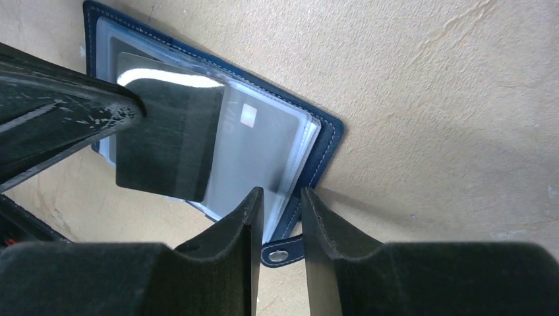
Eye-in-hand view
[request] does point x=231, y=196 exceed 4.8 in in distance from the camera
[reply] yes
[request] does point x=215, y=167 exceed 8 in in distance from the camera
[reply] no
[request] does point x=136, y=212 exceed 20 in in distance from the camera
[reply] no
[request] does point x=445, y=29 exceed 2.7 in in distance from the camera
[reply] yes
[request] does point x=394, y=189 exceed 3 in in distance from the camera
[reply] yes
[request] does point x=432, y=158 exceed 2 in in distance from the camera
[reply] yes
